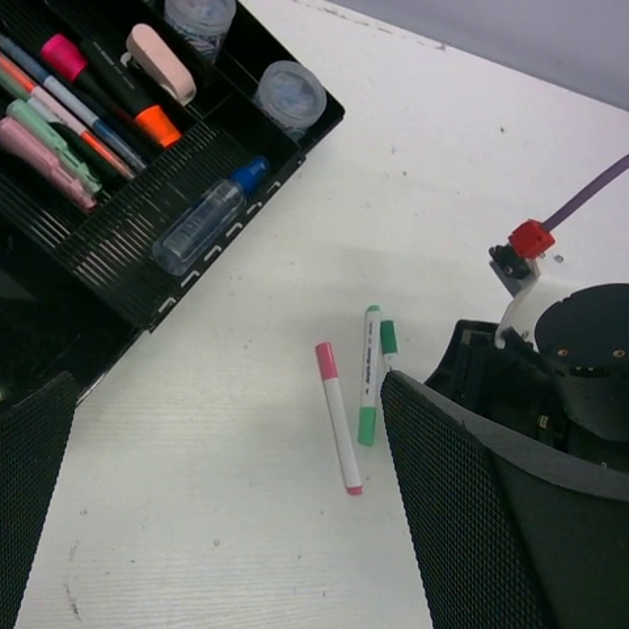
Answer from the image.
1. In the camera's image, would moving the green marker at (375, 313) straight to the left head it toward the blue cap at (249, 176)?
yes
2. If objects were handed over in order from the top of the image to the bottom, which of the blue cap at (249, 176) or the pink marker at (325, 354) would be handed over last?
the pink marker
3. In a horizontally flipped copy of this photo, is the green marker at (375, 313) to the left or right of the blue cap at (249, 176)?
left
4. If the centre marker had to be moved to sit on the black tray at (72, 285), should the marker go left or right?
left
